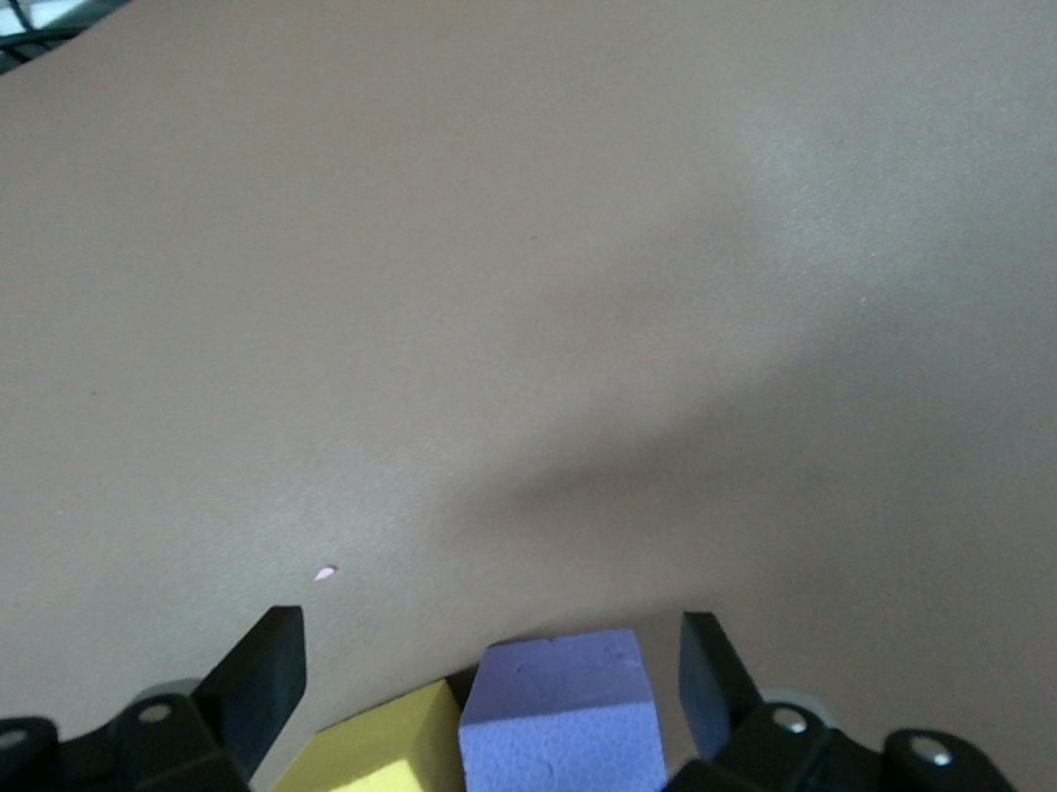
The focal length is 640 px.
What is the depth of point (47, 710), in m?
0.26
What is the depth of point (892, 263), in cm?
24.5
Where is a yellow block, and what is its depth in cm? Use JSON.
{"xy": [388, 743], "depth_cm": 21.3}
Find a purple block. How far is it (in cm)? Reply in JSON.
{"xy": [562, 711], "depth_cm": 19.2}
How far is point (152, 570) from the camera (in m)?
0.26
